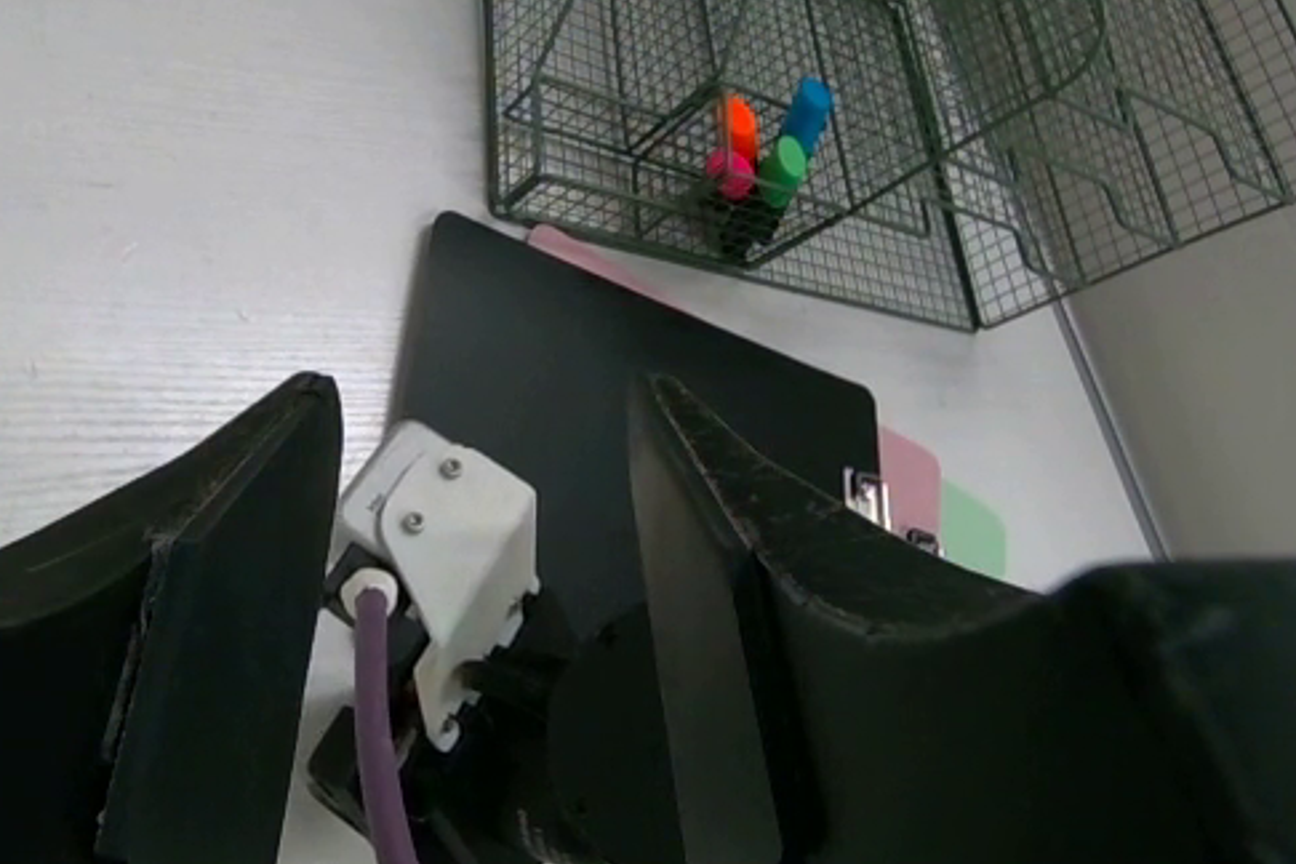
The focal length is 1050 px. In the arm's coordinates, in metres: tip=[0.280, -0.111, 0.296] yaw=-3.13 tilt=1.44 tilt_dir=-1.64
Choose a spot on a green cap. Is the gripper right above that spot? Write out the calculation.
Green cap: at (785, 169)
Where the gripper would land: (96, 687)
Error right in the image ≈ 0.276 m
Error up in the image ≈ 0.262 m
Image right, in the arm's axes = (cos(yaw), sin(yaw)) = (cos(-3.13), sin(-3.13)) = (-1.000, -0.012)
Image up, in the arm's axes = (-sin(yaw), cos(yaw)) = (0.012, -1.000)
Move = error right × image right + error up × image up = 0.276 × (-1.000, -0.012) + 0.262 × (0.012, -1.000) = (-0.273, -0.265) m
Target = tip + move = (0.280, -0.111) + (-0.273, -0.265) = (0.007, -0.376) m
Length of the move = √((-0.273)² + (-0.265)²) = 0.380 m
Lined up (within 0.02 m)? 0.380 ≥ 0.02, so no
